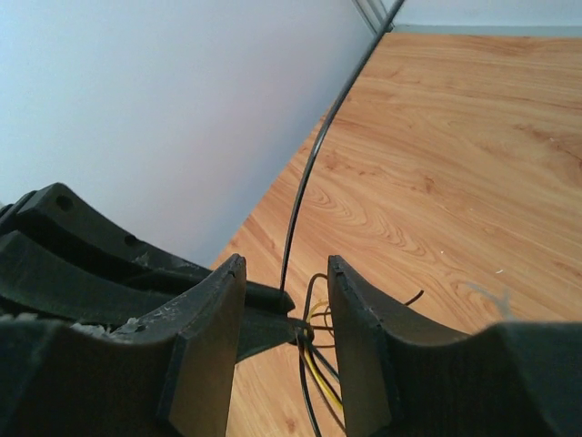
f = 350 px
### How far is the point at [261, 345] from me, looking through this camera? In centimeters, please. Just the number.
16.2

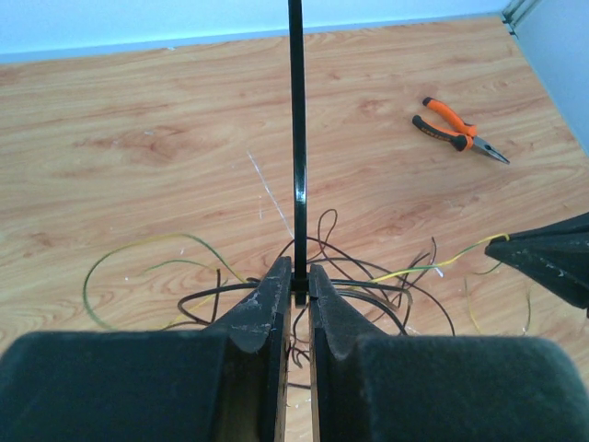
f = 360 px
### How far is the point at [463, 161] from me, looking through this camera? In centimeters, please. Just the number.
54.7

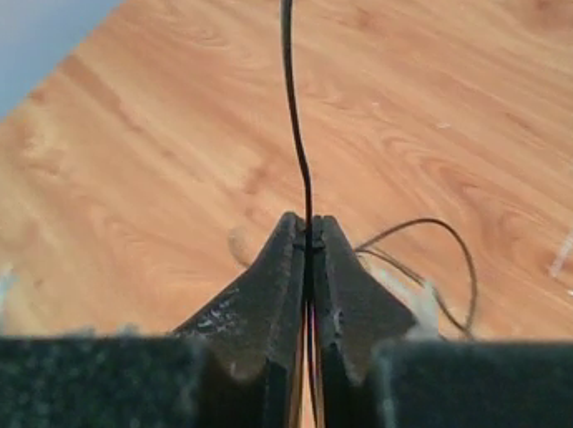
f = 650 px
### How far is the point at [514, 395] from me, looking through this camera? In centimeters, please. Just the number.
3.3

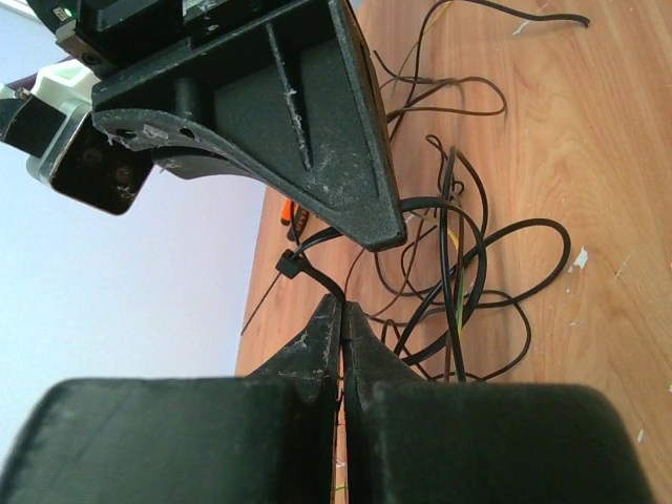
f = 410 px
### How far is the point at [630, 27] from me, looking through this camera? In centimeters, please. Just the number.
18.3

